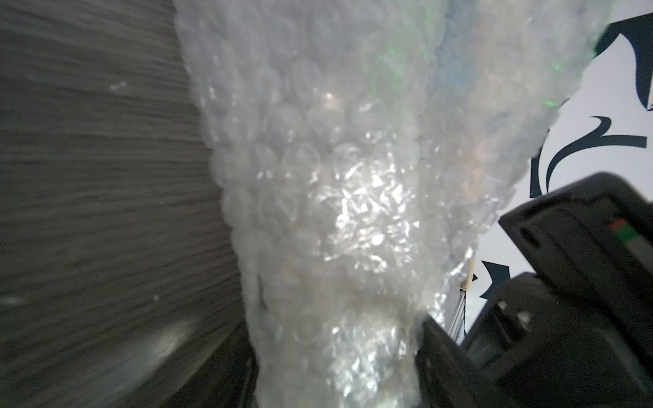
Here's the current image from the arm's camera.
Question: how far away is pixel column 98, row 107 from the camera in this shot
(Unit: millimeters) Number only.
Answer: 61

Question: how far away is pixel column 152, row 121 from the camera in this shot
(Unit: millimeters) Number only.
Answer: 70

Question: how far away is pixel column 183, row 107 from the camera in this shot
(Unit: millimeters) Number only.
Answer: 75

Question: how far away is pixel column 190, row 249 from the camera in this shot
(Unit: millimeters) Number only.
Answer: 82

